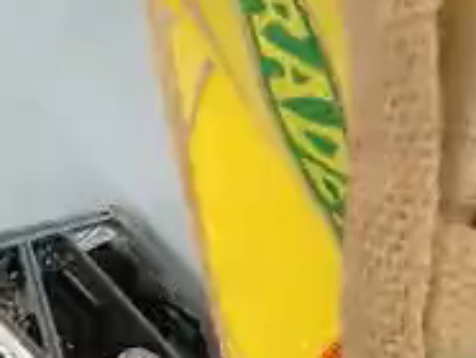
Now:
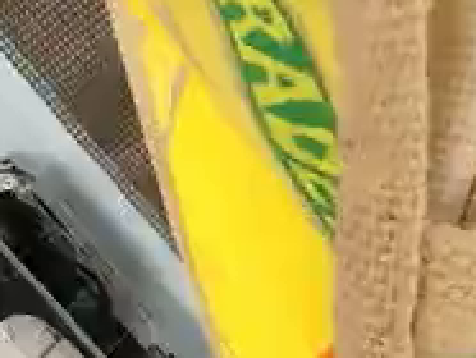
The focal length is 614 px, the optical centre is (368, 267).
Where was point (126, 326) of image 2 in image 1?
hidden
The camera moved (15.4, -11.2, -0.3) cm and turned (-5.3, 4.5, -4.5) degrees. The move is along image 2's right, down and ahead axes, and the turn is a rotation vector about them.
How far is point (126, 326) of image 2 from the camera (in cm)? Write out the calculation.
Match in image 1: hidden, so can't triangulate
Estimated depth ≈ 108.9 cm
